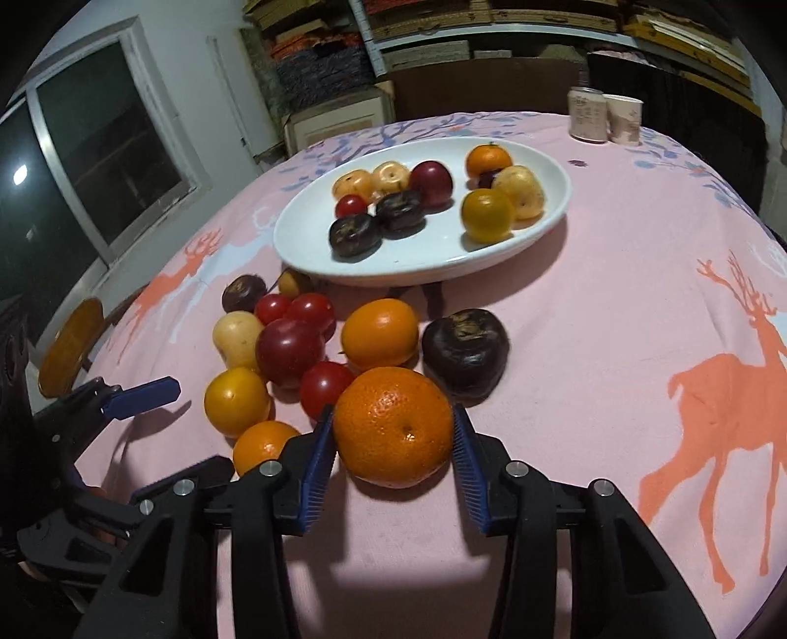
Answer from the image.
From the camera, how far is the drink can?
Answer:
Its depth is about 28.8 cm.
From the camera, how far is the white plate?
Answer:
Its depth is about 21.0 cm.
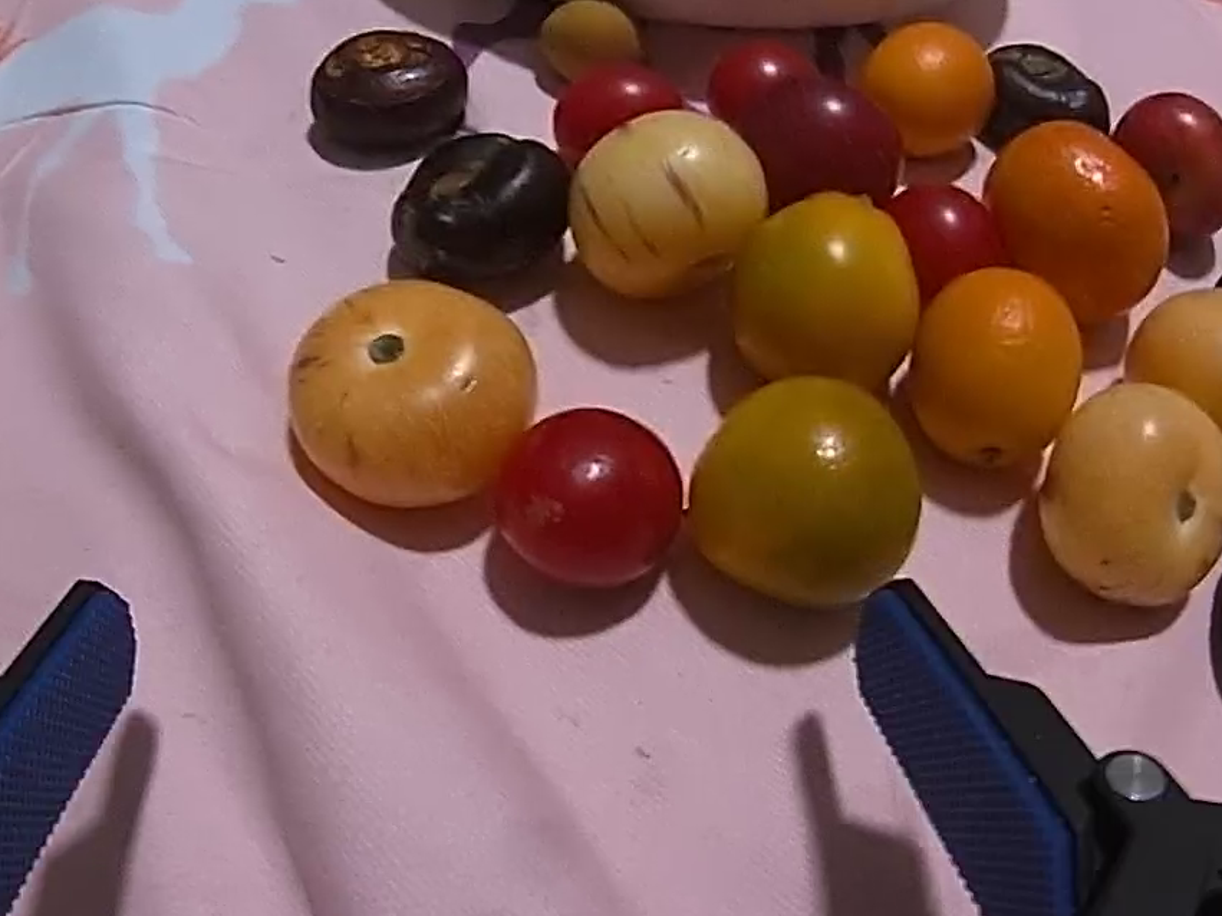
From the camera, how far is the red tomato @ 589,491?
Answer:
Its depth is about 13.1 cm.
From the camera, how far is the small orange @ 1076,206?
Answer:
Its depth is about 15.5 cm.
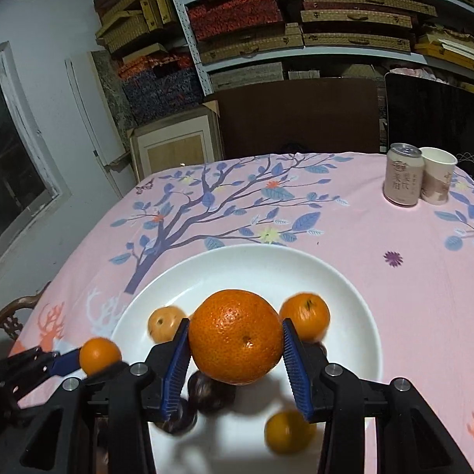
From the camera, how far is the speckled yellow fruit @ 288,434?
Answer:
Its depth is about 12.7 cm.
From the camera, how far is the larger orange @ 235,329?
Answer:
Its depth is about 10.2 cm.
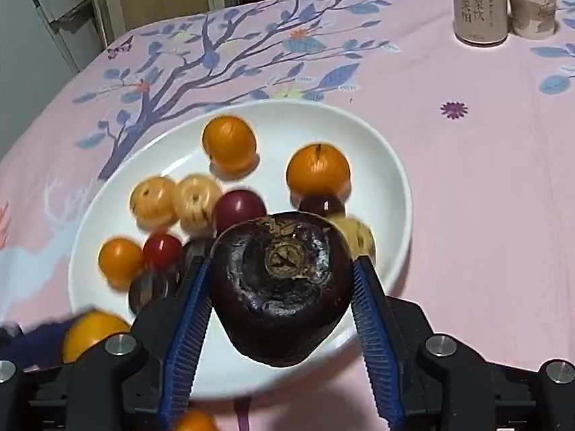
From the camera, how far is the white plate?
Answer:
Its depth is about 36.0 cm.
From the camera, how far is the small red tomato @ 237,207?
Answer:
Its depth is about 27.4 cm.
